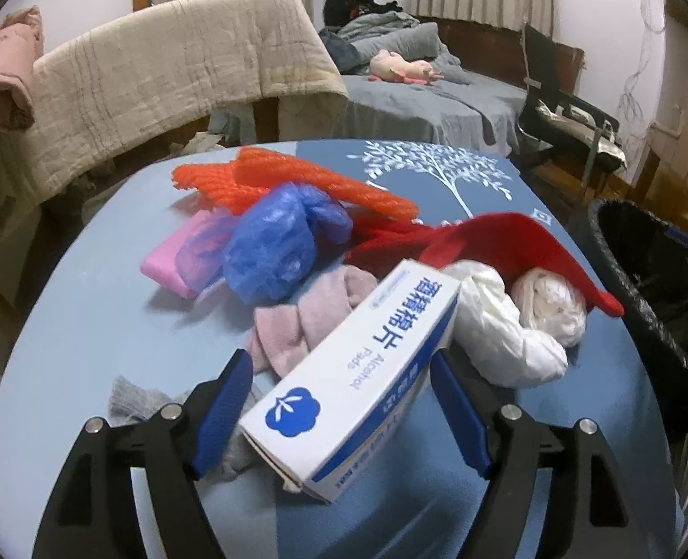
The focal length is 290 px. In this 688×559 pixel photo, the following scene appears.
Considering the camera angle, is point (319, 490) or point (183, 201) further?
point (183, 201)

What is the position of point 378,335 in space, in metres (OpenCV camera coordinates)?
(0.013, 0.020, 0.105)

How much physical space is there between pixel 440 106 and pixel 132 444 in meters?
1.008

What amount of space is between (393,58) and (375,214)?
122.4 centimetres

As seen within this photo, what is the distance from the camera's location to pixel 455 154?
35.6 cm

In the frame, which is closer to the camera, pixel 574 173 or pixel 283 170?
pixel 283 170

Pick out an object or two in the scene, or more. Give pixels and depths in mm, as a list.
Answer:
- white alcohol-pad box (354, 387): 91 mm

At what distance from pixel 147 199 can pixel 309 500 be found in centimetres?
35.4

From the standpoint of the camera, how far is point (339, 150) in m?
0.346

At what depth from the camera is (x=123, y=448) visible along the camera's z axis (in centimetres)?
5.4

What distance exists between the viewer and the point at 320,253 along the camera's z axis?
21.5 cm

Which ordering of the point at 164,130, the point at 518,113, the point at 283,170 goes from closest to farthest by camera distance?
the point at 283,170 → the point at 164,130 → the point at 518,113

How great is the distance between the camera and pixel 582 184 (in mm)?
884

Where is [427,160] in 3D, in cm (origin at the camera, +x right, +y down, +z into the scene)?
(10.5, -14.9, 33.5)

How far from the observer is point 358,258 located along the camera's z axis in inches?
7.65

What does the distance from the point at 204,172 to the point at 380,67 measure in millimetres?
1154

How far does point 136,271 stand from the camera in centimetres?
20.6

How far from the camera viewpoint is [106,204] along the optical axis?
0.297m
